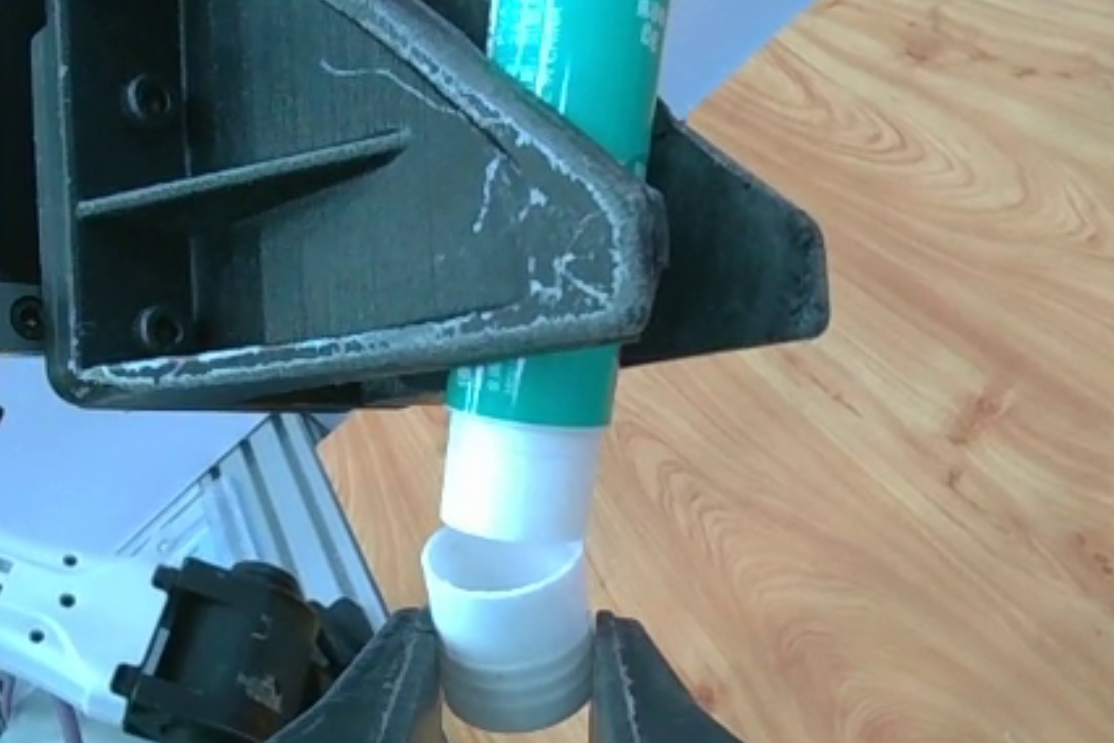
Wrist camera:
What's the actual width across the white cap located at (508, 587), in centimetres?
1.8 centimeters
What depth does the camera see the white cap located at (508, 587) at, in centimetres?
13.0 centimeters
